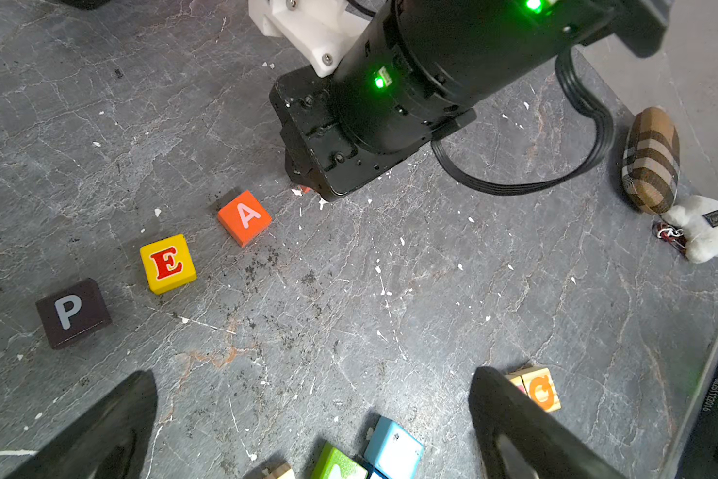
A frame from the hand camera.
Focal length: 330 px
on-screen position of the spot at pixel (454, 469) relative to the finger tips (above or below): Below.
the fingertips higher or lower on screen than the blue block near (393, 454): Higher.
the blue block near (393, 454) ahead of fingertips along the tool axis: 6.2 centimetres.
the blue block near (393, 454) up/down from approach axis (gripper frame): Down: 14.8 centimetres.
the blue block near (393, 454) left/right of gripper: Right.
